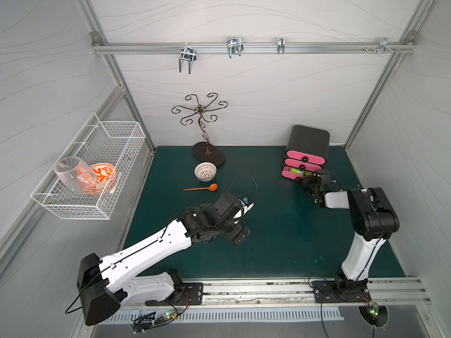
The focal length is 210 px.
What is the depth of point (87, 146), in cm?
71.2
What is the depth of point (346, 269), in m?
0.66
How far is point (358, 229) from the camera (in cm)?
55.0
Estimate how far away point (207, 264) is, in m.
0.83
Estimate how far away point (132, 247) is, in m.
0.45
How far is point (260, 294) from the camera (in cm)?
76.5
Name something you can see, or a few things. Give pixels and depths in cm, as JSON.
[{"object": "brown metal hook stand", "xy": [203, 152], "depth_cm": 119.4}, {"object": "clear glass cup", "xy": [82, 179], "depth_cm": 56.0}, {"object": "white patterned small bowl", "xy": [205, 172], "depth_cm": 110.4}, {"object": "orange patterned bowl", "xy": [106, 174], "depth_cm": 68.6}, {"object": "green mat", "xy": [287, 240], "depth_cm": 89.2}, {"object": "aluminium base rail", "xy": [260, 292], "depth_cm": 76.8}]
